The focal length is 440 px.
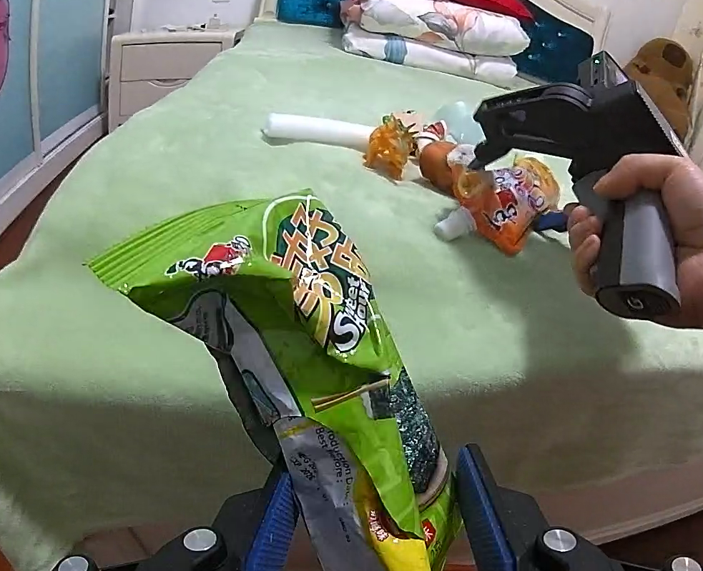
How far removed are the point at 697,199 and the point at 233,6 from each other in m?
2.197

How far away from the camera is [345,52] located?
138.7 centimetres

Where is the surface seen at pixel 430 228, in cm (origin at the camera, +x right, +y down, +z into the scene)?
(5.6, -4.2, 31.1)

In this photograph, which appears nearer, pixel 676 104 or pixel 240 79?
pixel 240 79

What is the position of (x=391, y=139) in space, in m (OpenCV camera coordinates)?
(0.032, -0.126, 0.364)

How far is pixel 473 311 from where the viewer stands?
0.256 m

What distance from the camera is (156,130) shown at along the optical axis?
1.296ft

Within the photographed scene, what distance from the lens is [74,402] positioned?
0.190 m

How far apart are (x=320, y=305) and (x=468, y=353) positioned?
0.535ft

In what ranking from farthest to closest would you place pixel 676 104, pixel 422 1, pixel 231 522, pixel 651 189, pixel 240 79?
1. pixel 676 104
2. pixel 422 1
3. pixel 240 79
4. pixel 651 189
5. pixel 231 522

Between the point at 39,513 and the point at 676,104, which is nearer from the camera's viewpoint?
the point at 39,513

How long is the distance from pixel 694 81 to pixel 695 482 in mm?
2458

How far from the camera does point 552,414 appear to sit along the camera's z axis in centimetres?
24.7

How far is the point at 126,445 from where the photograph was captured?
0.684ft

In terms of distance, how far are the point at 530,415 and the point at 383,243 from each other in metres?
0.144

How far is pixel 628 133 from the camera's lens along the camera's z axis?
0.197m

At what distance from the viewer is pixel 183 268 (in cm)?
8.0

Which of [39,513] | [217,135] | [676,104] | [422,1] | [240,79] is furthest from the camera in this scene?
[676,104]

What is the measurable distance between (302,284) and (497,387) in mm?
171

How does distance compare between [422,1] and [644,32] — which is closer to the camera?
[422,1]

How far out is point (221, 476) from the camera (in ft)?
0.774

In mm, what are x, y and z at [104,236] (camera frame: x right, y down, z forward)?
(-162, -38, 257)

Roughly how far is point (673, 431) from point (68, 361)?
0.450 metres
